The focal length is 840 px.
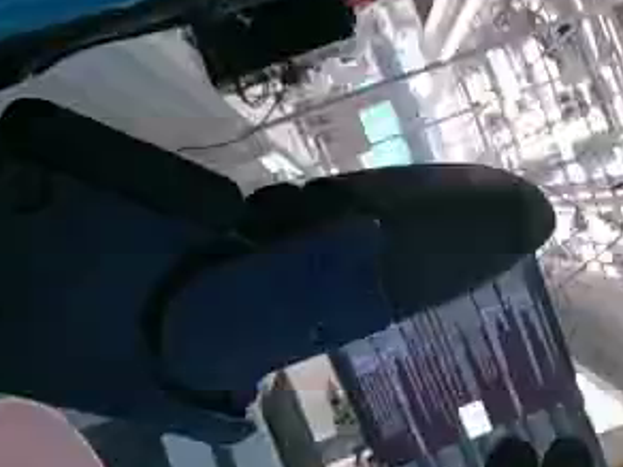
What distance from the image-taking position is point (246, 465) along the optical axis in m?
1.176

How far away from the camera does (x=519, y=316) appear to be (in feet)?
4.044

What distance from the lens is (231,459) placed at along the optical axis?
3.903 ft

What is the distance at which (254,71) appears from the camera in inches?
76.06

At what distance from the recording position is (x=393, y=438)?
131.6 cm

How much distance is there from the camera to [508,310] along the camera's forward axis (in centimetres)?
123.4
